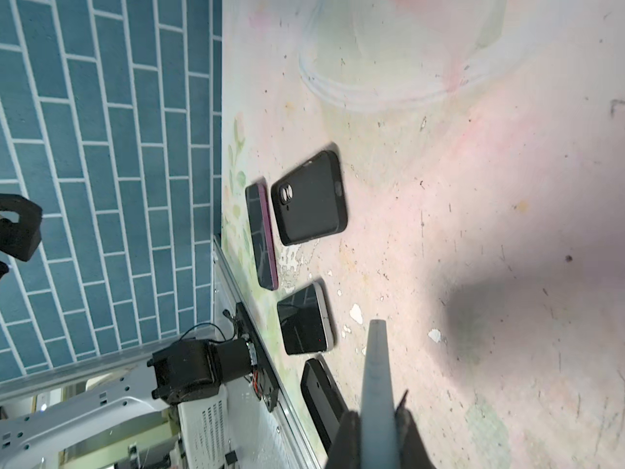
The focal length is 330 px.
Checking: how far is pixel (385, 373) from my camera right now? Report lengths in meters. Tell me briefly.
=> The camera is separated from pixel (385, 373) by 0.113 meters.
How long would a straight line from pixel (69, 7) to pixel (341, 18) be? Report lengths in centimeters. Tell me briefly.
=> Going straight from pixel (69, 7) to pixel (341, 18) covers 47.5 centimeters.
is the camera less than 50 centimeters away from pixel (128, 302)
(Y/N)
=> N
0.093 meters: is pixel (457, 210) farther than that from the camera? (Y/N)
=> Y
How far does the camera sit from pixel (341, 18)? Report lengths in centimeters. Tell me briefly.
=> The z-distance from the camera to pixel (341, 18) is 27.9 centimeters.
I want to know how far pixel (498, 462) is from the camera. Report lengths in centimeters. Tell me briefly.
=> Relative to the camera, pixel (498, 462) sits at a depth of 18.3 centimeters.
